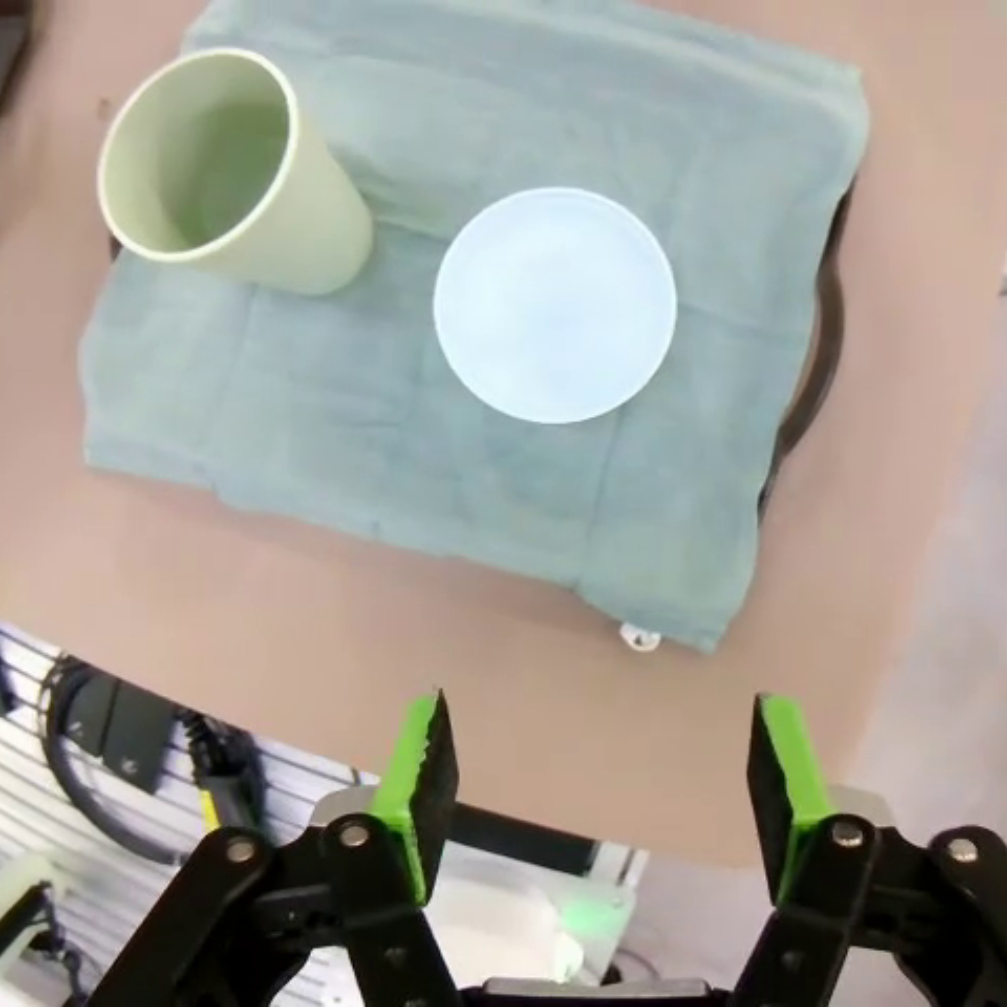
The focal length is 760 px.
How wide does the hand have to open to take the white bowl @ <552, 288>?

4.5 inches

